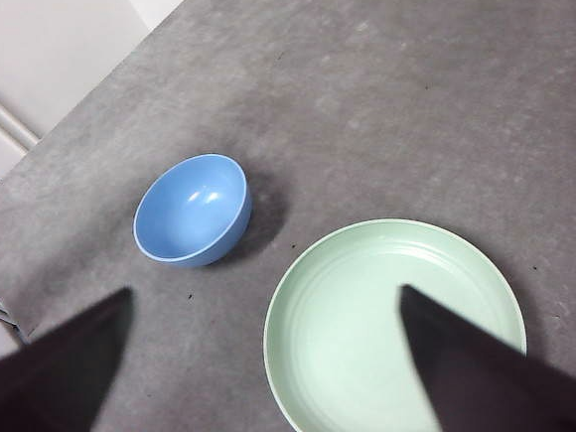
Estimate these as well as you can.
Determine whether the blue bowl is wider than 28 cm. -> no
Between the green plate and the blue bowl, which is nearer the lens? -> green plate
